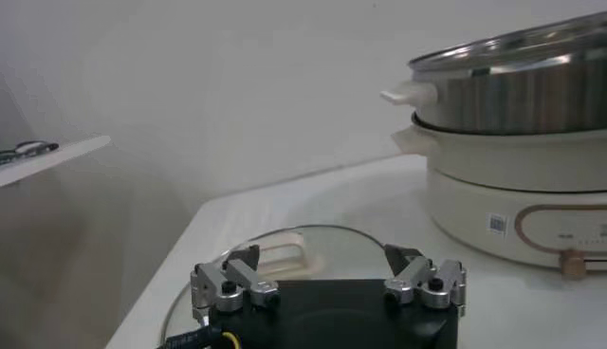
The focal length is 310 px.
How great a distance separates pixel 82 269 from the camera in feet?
2.64

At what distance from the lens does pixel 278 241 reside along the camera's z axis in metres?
0.36

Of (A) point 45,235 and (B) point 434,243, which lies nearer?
(B) point 434,243

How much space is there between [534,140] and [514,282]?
0.14 meters

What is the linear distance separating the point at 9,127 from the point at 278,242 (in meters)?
0.72

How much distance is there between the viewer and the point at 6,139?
0.68m

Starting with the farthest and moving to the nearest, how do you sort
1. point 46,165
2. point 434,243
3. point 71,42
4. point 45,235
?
point 45,235, point 71,42, point 46,165, point 434,243

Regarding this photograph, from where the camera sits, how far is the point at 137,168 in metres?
0.72

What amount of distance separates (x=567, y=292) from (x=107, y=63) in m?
0.82

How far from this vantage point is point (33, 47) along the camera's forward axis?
0.62 m

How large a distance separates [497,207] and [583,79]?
0.13m

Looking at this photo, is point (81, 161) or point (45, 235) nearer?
point (81, 161)

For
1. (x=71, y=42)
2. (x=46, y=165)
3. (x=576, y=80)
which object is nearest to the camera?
(x=576, y=80)

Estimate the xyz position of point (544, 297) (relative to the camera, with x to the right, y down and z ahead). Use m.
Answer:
(0.221, 0.111, 0.285)

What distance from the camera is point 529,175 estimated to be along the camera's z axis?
285mm

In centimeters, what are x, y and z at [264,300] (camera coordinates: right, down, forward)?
(-2.0, 5.8, 14.8)

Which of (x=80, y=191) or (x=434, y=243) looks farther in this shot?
(x=80, y=191)

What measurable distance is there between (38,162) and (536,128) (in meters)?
0.63

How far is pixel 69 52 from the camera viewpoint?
63.0cm

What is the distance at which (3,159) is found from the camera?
1.727 ft

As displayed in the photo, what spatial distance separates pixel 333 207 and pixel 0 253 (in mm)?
853

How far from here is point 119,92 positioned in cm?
66.2

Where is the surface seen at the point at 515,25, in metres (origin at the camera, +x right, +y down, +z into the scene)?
(0.440, -0.321, 0.649)
